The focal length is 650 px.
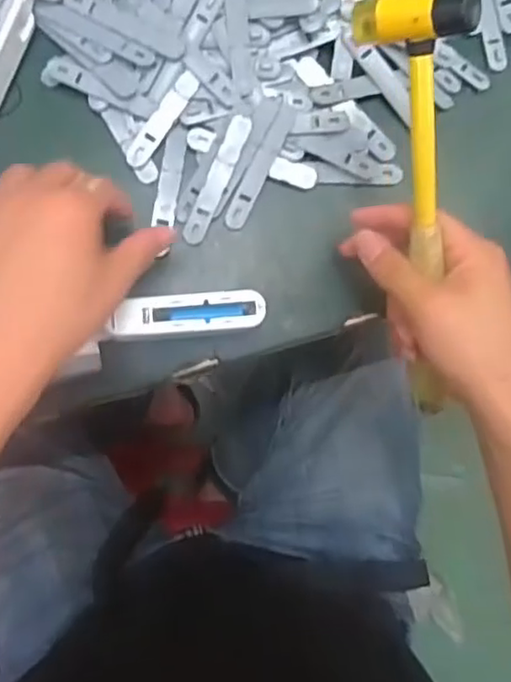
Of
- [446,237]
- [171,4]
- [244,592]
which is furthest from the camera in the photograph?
[244,592]

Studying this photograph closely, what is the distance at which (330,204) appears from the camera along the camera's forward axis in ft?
1.520

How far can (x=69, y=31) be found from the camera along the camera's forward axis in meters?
0.435

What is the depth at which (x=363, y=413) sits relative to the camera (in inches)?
25.40

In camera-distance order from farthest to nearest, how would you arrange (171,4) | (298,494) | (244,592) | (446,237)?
(298,494)
(244,592)
(171,4)
(446,237)

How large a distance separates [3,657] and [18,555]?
8.6 centimetres

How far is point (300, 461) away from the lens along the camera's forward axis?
649 mm

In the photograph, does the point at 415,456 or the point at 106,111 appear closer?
the point at 106,111

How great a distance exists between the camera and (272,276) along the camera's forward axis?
463 mm

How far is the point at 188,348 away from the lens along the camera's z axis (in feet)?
1.489

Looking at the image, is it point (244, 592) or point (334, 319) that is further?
point (244, 592)

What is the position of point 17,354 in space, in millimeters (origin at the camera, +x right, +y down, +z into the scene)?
(-114, 6, 308)

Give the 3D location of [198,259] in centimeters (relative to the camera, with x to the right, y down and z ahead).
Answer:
(-4.1, -5.9, 45.4)

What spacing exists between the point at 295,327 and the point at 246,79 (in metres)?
0.179

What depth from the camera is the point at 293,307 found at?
0.464m

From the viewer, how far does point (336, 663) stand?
49.5 centimetres

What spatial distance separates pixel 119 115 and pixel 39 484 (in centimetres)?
34.3

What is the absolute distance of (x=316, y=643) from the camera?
0.506 metres

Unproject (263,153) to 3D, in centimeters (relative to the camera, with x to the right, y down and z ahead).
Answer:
(0.6, -13.3, 44.8)

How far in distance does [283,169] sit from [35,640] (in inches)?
17.20

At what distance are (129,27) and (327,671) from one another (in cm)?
47.6

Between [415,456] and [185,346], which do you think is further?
[415,456]

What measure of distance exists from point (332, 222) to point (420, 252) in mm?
93
